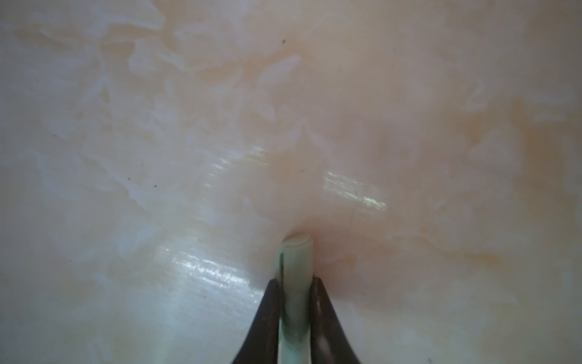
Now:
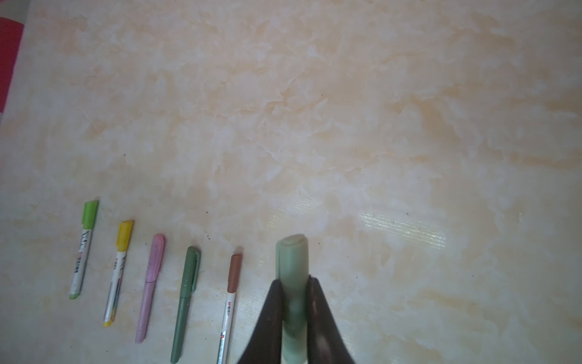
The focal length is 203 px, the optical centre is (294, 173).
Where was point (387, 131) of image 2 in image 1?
[434, 185]
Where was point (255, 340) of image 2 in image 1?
on the gripper
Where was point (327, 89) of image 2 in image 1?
[303, 28]
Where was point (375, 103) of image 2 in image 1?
[423, 104]
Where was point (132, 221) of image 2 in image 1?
out of view
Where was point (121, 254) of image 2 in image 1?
out of view
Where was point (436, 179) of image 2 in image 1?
[502, 303]
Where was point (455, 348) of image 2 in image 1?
out of view
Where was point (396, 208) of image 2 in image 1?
[411, 349]
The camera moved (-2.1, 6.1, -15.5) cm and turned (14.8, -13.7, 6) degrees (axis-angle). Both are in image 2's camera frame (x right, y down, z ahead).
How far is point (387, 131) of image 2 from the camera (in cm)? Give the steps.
Same point in image 1: (434, 185)
Lens distortion: small
With the camera's turn undone = (434, 185) rotated by (-14.8, 13.7, -6) degrees = (536, 227)
Parallax in x = 536 - 387 = 149 px
Pixels from centre = 536 - 294 = 242 px
Depth = (focal length * move right - pixels from centre * move ahead) / parallax = (203 * (-2.1) - 242 * (-15.5)) / 149 = (-426.3 - (-3751)) / 149 = 3324.7 / 149 = 22.3 cm
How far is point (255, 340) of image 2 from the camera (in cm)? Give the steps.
Same point in image 1: it moves with the camera, so can't triangulate
Depth by eye ~ 6.0 cm
